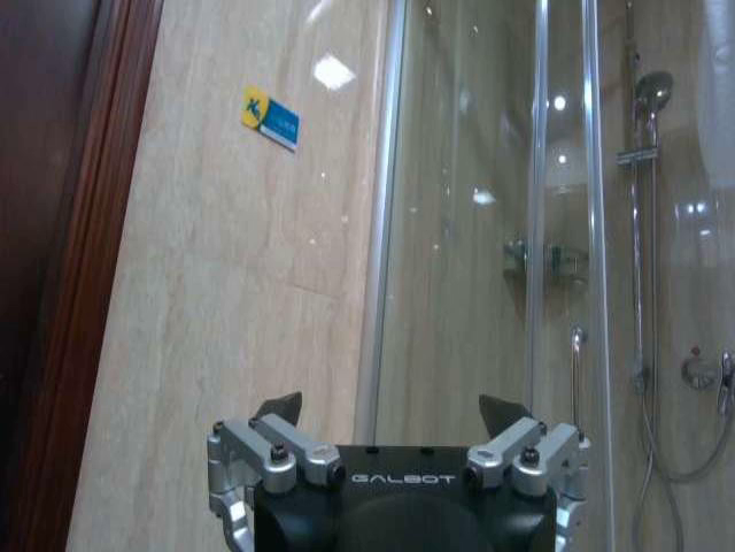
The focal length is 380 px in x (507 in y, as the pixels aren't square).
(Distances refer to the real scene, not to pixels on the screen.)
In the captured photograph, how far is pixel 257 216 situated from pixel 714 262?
125.6cm

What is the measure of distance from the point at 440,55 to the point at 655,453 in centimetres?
106.5

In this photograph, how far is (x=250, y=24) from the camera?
2.392 feet

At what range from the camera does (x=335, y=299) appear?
825mm

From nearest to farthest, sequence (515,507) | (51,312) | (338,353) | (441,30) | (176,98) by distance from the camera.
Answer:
(515,507), (51,312), (176,98), (338,353), (441,30)

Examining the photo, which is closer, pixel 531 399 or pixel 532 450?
pixel 532 450

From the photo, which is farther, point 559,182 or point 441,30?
point 441,30

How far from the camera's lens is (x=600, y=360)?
1.883 ft

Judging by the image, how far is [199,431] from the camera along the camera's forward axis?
2.033 feet

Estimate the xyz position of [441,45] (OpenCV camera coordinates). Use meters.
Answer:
(0.171, -0.444, 0.939)

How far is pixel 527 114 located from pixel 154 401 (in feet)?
2.446

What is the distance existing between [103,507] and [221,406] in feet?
0.602

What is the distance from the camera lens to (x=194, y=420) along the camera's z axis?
61.4 cm

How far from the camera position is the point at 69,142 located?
599mm

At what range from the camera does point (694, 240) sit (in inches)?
43.73

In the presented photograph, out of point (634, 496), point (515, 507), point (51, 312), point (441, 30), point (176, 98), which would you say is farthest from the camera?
point (634, 496)

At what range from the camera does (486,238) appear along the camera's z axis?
0.728 meters

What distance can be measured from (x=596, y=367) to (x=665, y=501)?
795mm

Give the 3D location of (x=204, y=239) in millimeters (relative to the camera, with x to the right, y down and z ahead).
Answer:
(-289, -54, 644)

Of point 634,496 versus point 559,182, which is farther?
point 634,496

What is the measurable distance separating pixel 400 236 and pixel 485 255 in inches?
8.87

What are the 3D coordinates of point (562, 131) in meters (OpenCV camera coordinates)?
(0.334, -0.199, 0.662)

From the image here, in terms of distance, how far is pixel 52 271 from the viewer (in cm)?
51.8
